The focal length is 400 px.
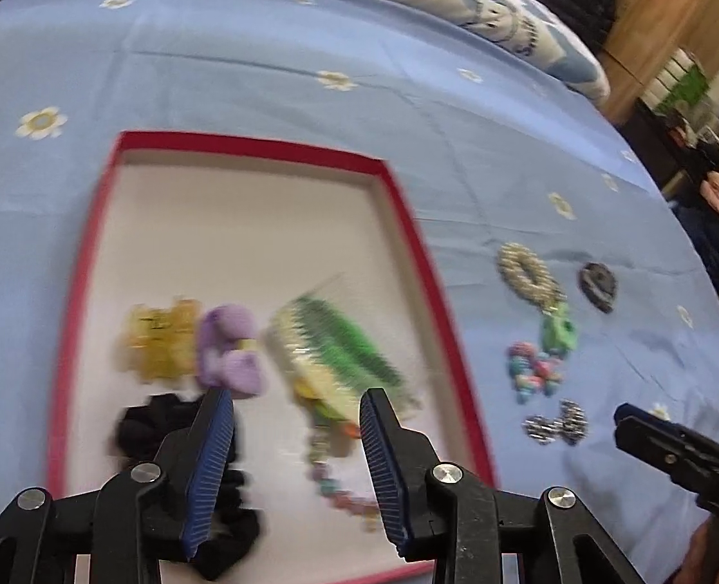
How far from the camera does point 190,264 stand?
0.730ft

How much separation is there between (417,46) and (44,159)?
62.6cm

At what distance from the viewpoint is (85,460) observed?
138mm

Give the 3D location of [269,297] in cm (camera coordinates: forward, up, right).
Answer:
(23.2, -0.3, -5.3)

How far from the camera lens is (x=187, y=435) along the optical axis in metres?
0.09

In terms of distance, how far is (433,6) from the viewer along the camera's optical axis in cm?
71.3

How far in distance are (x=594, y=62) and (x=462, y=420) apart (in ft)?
4.51

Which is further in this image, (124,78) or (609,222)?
(609,222)

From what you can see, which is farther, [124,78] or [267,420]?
[124,78]

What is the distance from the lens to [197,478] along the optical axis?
71 mm

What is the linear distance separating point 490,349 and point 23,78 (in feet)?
1.63

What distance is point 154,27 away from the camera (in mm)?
361

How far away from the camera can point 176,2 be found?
418mm

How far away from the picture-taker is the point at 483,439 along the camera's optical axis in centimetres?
20.2

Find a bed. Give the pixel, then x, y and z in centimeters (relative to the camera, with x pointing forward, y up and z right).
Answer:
(250, 87), at (35.0, 20.7, -10.2)

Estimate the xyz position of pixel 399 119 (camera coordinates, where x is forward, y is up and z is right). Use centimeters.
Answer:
(41.7, 19.2, 5.0)

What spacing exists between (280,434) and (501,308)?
211 mm

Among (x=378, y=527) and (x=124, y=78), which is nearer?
(x=378, y=527)
